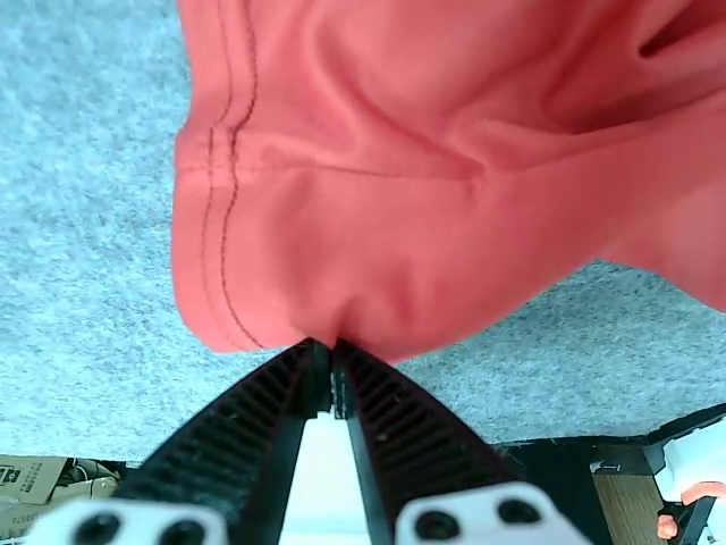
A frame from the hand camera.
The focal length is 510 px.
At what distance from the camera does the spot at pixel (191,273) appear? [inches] ~6.4 inches
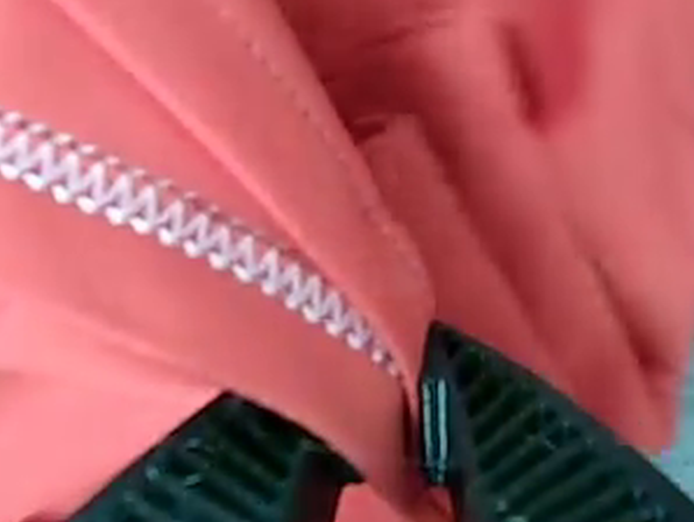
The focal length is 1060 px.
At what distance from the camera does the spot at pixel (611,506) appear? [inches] ~3.8 inches
